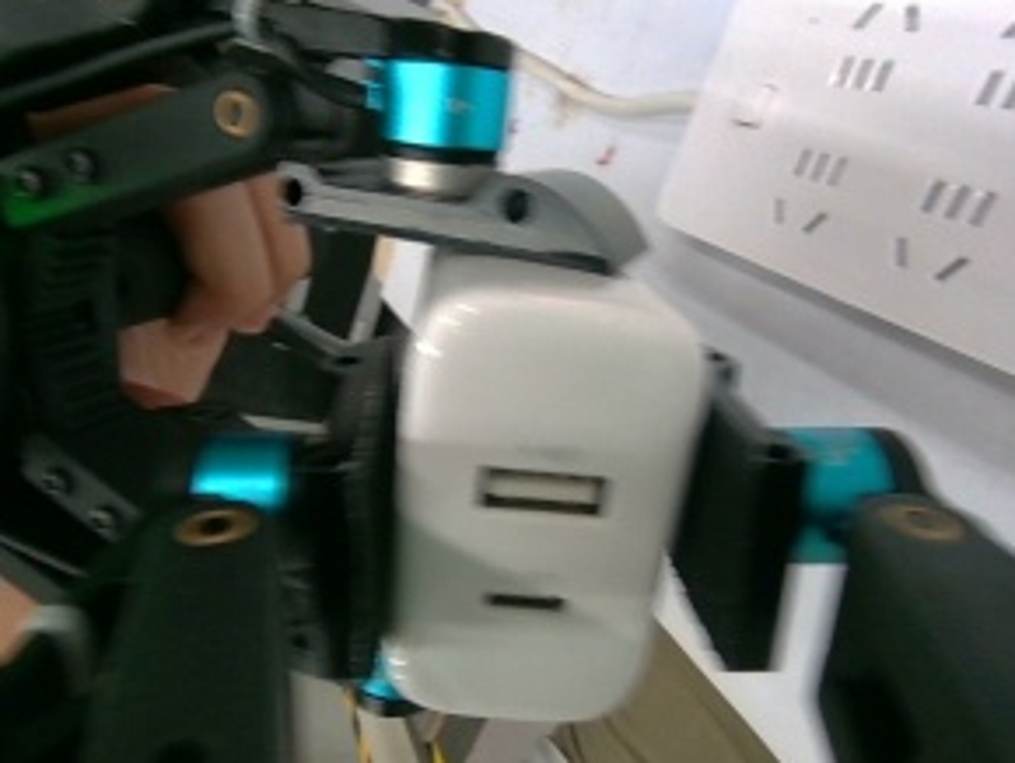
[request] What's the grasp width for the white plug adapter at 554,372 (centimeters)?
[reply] It measures about 2.3 centimeters.
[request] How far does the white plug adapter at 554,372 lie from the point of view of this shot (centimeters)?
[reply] I'd say 5.9 centimeters.
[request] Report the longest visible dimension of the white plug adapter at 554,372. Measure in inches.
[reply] 1.6 inches, roughly.
